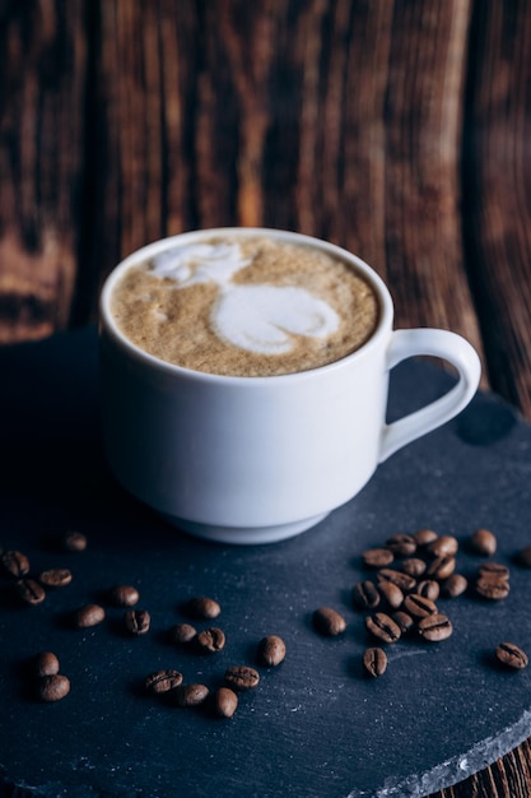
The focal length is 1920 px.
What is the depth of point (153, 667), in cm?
53.8
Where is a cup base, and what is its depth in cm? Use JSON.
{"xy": [245, 530], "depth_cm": 57.7}
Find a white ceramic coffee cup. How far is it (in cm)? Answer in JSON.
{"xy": [261, 420], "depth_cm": 54.3}
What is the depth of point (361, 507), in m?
0.601
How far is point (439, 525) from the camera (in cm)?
59.4
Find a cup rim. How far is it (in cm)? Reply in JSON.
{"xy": [242, 232], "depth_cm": 61.1}
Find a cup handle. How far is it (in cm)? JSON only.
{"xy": [442, 404], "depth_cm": 57.6}
